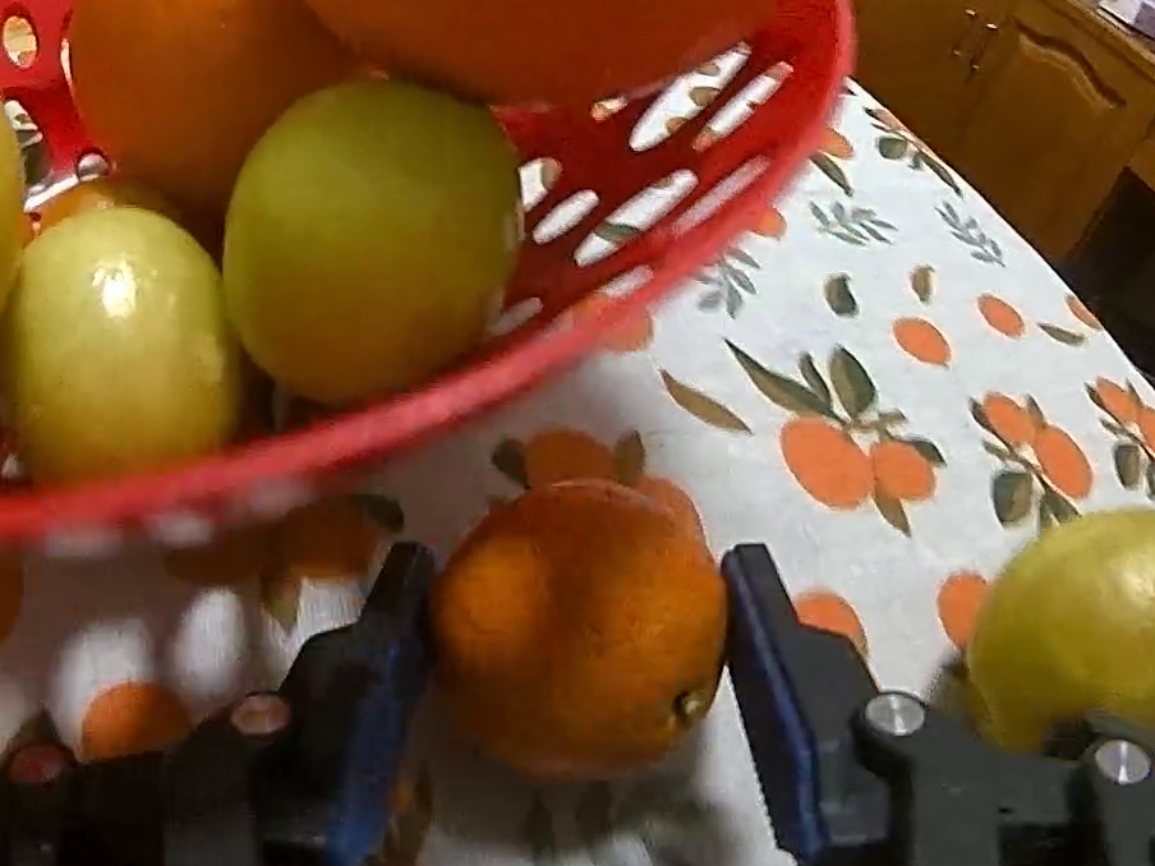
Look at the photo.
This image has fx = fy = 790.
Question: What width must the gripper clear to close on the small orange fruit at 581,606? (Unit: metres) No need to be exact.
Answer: 0.04 m

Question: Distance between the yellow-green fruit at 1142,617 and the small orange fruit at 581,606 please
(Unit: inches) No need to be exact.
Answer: 4 in

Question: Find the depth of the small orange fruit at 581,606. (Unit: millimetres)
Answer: 96 mm

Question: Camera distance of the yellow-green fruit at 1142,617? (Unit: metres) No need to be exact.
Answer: 0.10 m

